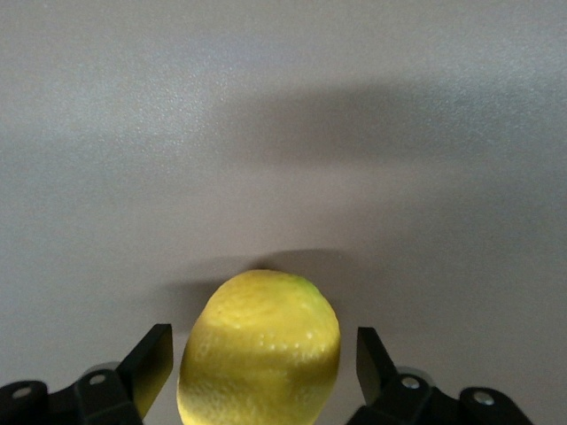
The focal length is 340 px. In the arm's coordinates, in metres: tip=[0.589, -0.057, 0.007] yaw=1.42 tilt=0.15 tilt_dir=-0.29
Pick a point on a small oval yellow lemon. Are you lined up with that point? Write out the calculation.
Small oval yellow lemon: at (260, 353)
Going straight down, the gripper lands at: (266, 333)
Error right in the picture ≈ 0.003 m
Error up in the picture ≈ 0.026 m (as if seen from straight overhead; perspective puts the point's pixel below the landing spot)
Picture right, in the arm's axes = (cos(yaw), sin(yaw)) = (cos(1.42), sin(1.42)) = (0.150, 0.989)
Picture up, in the arm's axes = (-sin(yaw), cos(yaw)) = (-0.989, 0.150)
Move = error right * picture right + error up * picture up = 0.003 * (0.150, 0.989) + 0.026 * (-0.989, 0.150) = (-0.025, 0.007) m
Target = tip + move = (0.589, -0.057) + (-0.025, 0.007) = (0.564, -0.050) m
Distance to move = sqrt((-0.025)^2 + 0.007^2) = 0.026 m
Lined up (within 0.02 m)? 0.026 >= 0.02, so no
